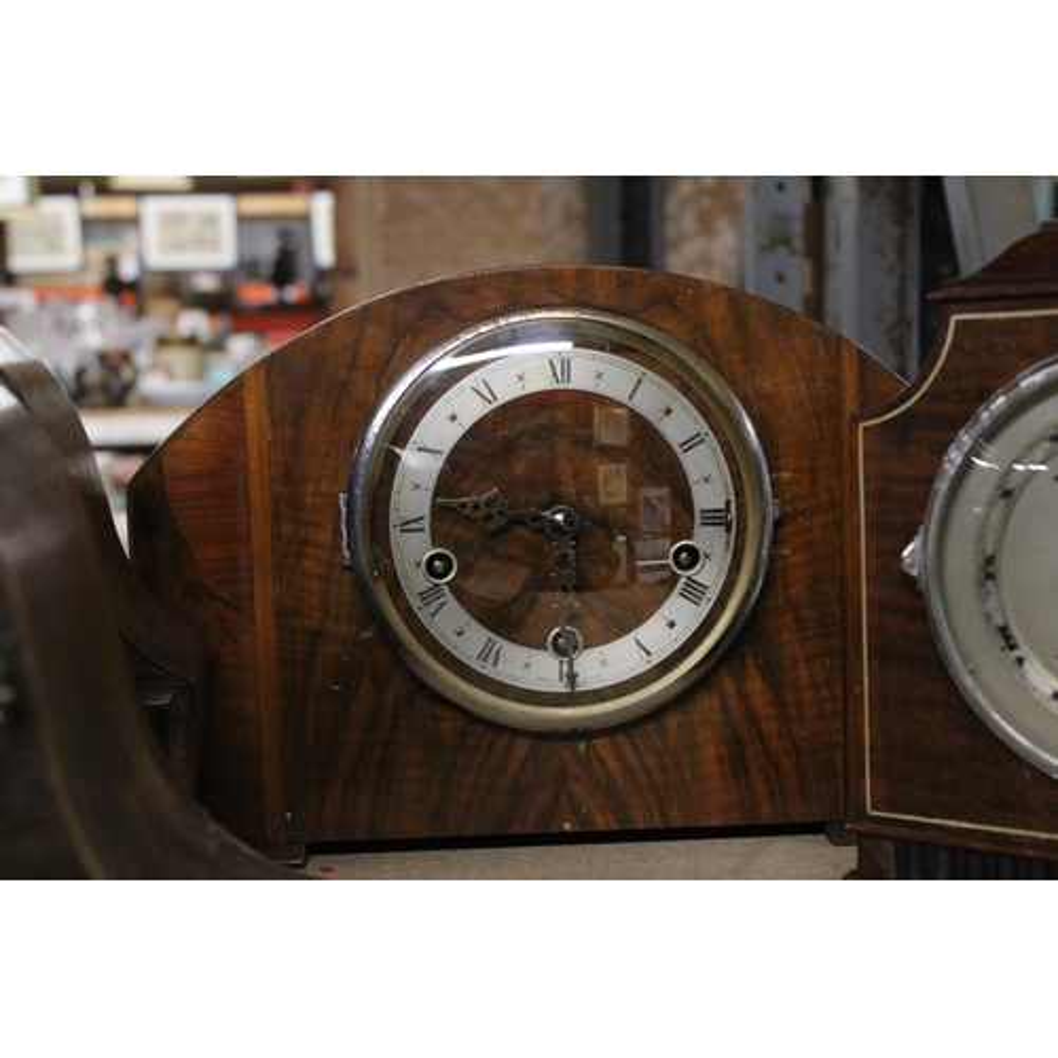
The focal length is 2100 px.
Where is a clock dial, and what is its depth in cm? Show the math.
Position in the image: (559, 519)
Edge pixels: (398, 646), (724, 388)
Size in pixels = √((724 − 398)² + (646 − 388)²) = 416 px
Physical size ≈ 15.3 cm
Distance = focal length × physical size / size in pixels = 2100 × 15.3 / 416 = 77.2 cm
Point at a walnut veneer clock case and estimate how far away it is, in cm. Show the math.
Position in the image: (504, 566)
Edge pixels: (161, 597), (841, 515)
Size in pixels = √((841 − 161)² + (597 − 515)²) = 685 px
Physical size ≈ 25.4 cm
Distance = focal length × physical size / size in pixels = 2100 × 25.4 / 685 = 77.9 cm
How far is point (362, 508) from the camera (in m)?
0.77
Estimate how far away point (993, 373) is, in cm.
69.7
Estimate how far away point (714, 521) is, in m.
0.77
